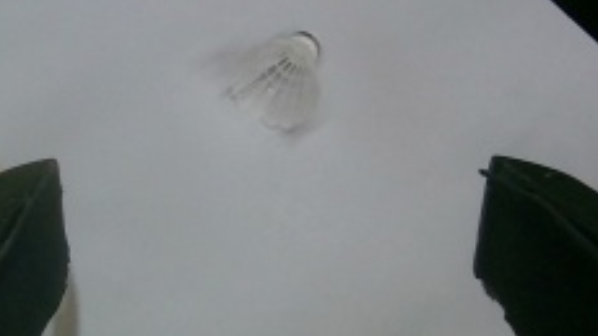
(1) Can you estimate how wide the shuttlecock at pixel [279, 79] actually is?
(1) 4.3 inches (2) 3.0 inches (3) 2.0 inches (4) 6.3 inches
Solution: 2
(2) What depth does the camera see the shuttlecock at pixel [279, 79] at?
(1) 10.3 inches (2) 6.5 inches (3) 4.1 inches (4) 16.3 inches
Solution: 4
